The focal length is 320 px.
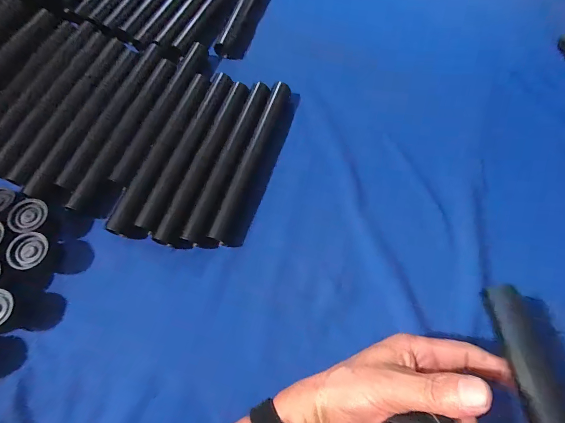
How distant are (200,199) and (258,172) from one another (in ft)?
0.24

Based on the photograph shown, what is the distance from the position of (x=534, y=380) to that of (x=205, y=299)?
0.871 ft

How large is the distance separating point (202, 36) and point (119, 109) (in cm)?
16.1

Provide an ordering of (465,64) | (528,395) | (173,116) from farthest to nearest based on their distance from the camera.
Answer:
(465,64)
(173,116)
(528,395)

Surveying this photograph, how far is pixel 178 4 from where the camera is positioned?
1.555ft

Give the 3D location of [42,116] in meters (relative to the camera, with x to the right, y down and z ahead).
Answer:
(-0.279, -0.111, 0.371)

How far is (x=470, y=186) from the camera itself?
38.3 cm

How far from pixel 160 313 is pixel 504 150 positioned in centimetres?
44.8

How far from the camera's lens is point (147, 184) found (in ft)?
1.14

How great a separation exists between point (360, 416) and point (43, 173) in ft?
1.24

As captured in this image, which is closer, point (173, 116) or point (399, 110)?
point (173, 116)

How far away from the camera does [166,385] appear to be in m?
0.29

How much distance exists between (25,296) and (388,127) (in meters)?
0.44

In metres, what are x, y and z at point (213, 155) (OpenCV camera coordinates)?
(-0.079, -0.064, 0.365)

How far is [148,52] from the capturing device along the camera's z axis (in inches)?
16.52

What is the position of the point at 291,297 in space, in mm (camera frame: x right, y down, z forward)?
(9, 88, 324)

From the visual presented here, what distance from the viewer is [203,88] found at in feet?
1.34

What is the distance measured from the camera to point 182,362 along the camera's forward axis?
297 mm

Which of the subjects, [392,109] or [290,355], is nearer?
[290,355]

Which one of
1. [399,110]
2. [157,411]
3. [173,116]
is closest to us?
[157,411]

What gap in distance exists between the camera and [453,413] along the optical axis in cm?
18.5

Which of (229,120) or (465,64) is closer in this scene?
(229,120)

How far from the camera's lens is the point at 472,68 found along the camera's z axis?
472mm
